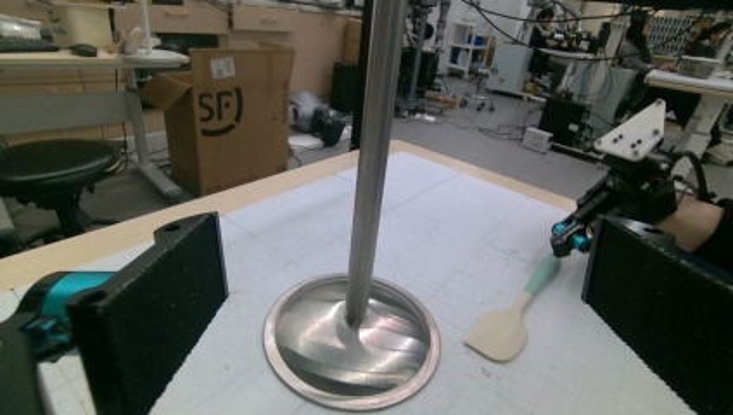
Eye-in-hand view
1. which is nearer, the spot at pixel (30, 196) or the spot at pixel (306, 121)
the spot at pixel (30, 196)
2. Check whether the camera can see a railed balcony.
no
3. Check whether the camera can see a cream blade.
yes
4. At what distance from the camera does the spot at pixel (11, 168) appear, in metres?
approx. 0.91 metres
